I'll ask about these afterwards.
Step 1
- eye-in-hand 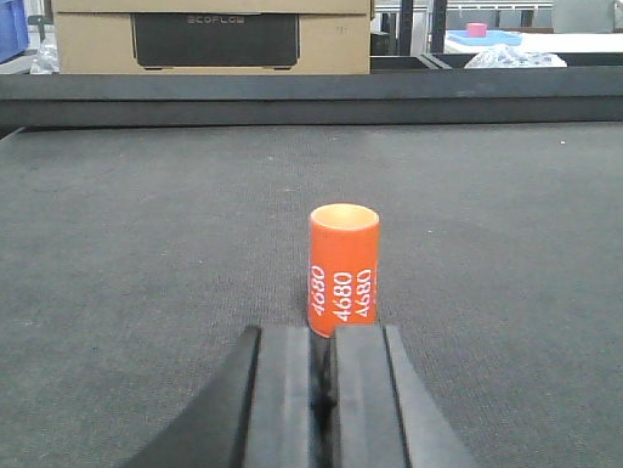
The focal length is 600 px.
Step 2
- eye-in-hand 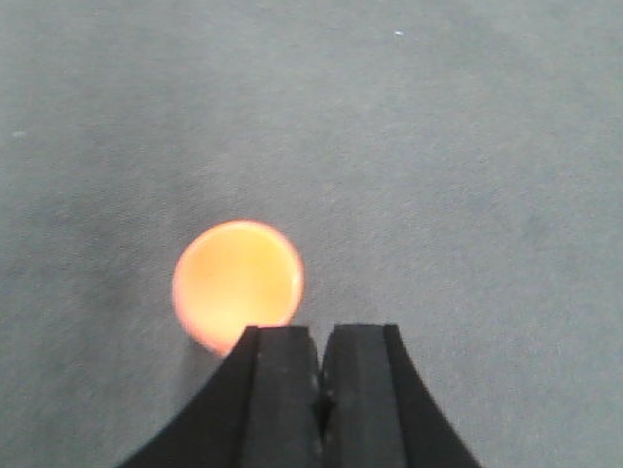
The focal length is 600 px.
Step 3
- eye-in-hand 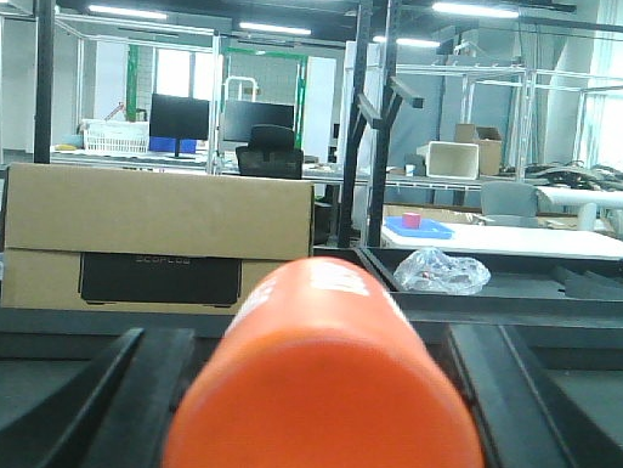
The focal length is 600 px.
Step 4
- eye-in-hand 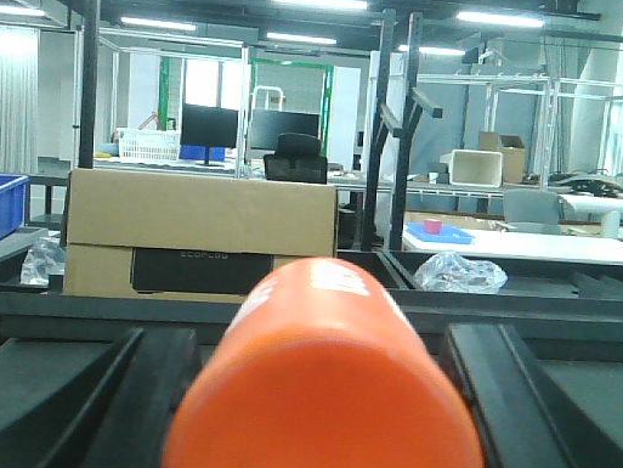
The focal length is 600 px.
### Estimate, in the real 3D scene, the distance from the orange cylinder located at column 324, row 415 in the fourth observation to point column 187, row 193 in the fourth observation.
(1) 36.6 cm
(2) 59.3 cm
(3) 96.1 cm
(3) 96.1 cm

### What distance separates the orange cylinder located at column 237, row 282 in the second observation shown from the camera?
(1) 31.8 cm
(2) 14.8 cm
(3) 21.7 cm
(3) 21.7 cm

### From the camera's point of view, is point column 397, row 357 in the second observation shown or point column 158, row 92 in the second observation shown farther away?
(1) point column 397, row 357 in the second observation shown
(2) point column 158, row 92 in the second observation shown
(2) point column 158, row 92 in the second observation shown

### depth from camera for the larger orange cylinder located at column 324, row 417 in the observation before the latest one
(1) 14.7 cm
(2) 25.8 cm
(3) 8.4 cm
(3) 8.4 cm

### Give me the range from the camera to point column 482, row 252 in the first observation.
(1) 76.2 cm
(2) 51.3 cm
(2) 51.3 cm

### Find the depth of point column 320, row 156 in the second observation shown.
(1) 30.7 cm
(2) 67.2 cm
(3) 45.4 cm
(1) 30.7 cm

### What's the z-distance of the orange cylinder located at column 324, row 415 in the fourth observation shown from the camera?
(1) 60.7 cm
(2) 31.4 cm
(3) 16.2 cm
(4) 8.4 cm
(4) 8.4 cm

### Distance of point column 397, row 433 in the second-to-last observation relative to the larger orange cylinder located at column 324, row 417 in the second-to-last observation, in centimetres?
1.0 cm

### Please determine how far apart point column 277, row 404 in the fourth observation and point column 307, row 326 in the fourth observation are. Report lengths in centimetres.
1.1 cm

